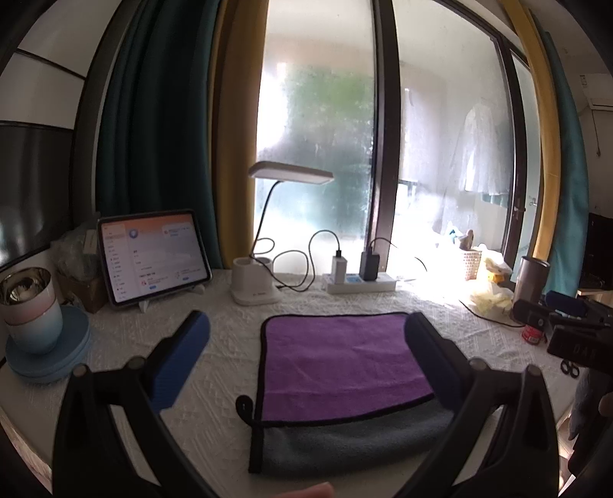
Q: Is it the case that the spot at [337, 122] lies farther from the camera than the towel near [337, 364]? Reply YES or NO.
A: YES
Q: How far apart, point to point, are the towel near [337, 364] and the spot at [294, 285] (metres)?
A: 0.287
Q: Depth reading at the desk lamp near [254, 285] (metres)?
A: 0.498
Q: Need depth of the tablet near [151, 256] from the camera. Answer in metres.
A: 0.410
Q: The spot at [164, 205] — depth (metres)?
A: 0.520
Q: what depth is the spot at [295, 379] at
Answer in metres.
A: 0.270
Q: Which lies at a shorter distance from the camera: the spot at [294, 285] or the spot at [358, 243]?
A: spot at [294, 285]
